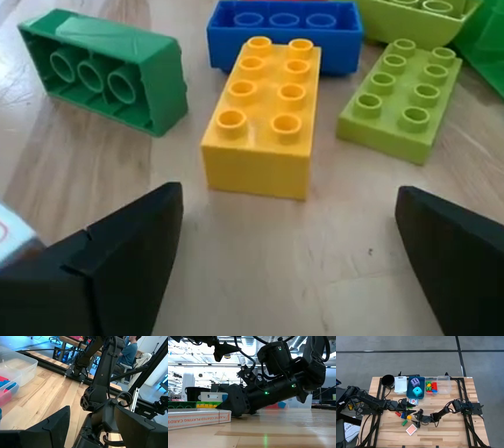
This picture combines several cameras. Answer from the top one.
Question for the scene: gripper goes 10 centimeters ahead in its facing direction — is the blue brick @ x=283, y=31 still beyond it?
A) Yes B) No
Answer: B)
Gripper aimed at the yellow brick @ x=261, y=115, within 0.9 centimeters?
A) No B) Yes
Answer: A)
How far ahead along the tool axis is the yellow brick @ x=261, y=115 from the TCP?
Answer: 1.4 centimeters
